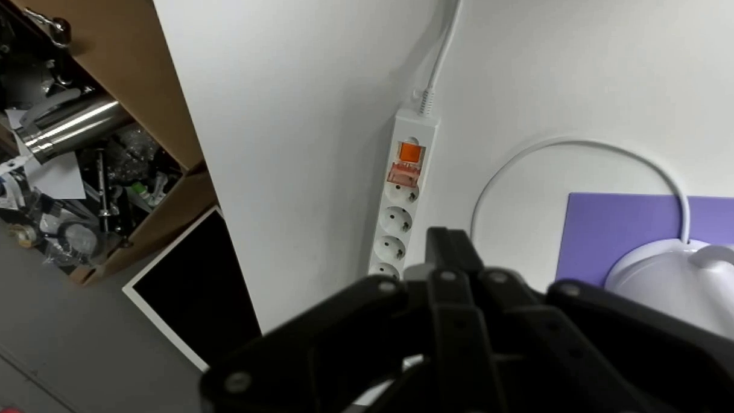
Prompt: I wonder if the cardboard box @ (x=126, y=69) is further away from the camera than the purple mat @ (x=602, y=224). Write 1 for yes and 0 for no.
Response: 1

